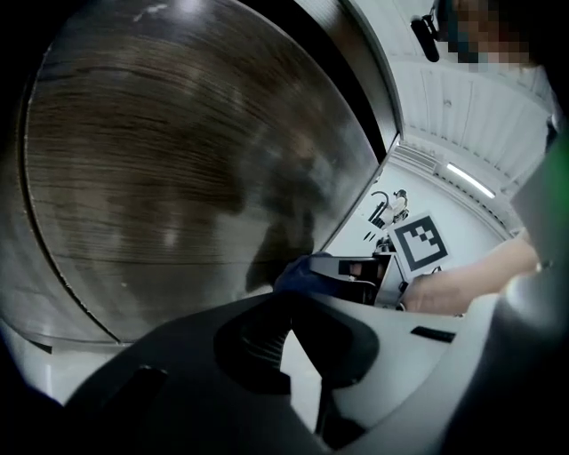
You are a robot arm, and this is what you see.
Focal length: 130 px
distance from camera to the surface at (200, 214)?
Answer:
9.2 centimeters, roughly.
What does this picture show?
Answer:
A wide-angle, tilted view from a gripper camera shows a large brown wood-grain surface, a person's arm at the right, and a white room with a bright ceiling light.
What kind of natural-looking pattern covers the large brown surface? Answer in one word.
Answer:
Woodgrain
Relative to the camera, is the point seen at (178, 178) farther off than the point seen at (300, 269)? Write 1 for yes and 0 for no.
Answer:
0
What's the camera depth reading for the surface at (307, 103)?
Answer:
Depth: 8.1 centimeters.
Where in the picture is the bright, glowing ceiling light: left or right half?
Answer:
It is in the right half.
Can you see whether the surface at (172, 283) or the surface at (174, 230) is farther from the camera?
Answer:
The surface at (172, 283) is further away.
